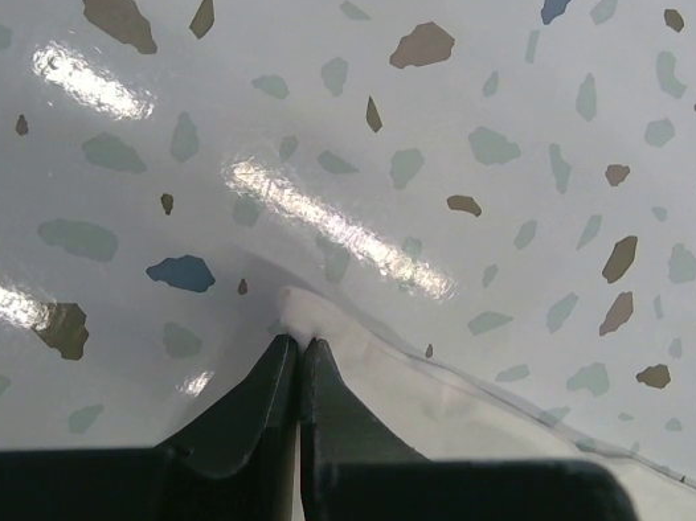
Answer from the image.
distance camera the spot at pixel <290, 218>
162 millimeters
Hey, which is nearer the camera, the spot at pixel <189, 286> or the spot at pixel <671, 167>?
The spot at pixel <189, 286>
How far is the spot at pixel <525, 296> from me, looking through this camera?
196 millimeters
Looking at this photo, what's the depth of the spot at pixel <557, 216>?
192 millimeters
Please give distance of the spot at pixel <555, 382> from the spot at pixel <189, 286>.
148 millimeters
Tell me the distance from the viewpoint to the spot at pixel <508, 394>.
203 millimeters
